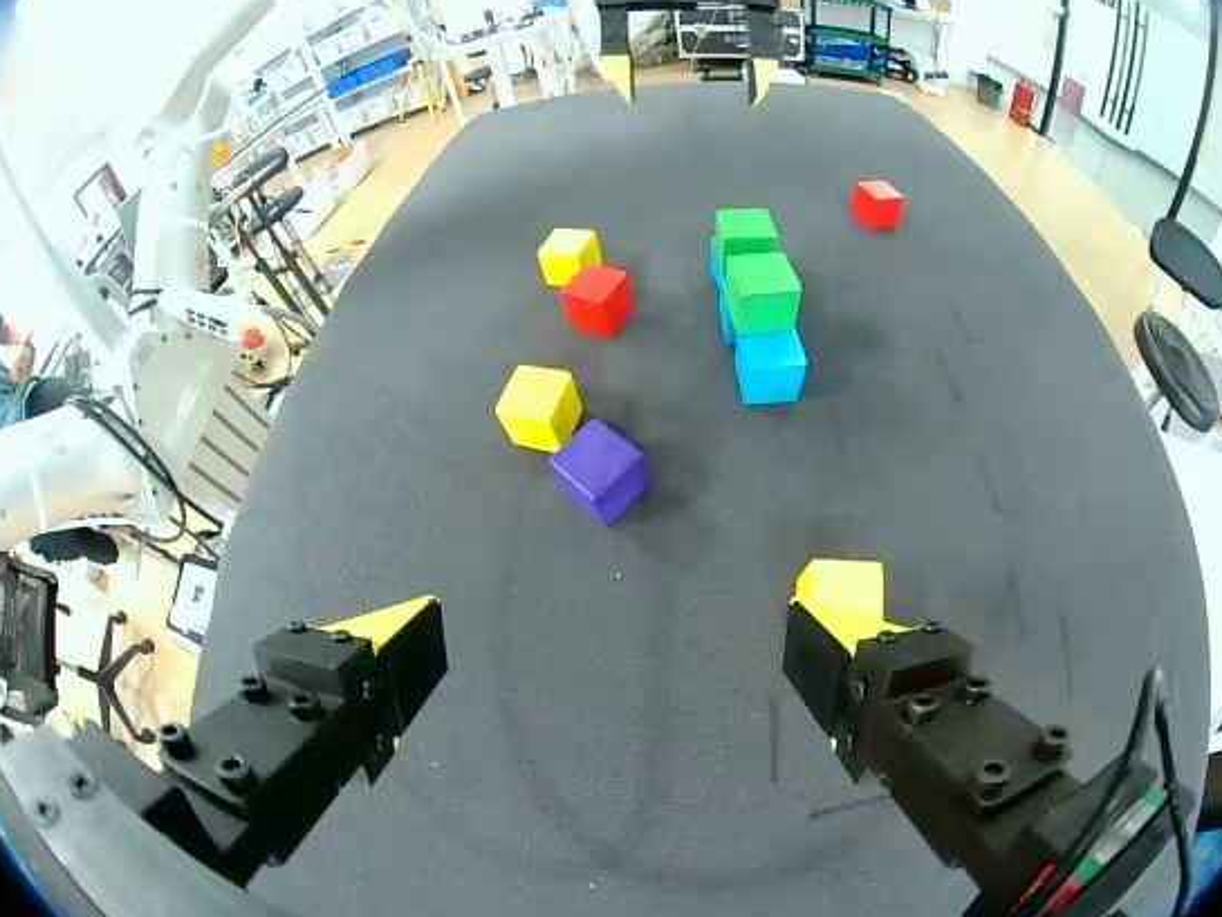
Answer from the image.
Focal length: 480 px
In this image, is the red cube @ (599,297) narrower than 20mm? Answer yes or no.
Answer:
no
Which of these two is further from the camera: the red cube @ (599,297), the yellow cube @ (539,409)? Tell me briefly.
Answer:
Farther: the red cube
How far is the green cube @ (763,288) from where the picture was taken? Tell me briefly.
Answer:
Approximately 204mm.
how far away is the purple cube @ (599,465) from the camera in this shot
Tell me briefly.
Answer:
Estimated at 198mm.
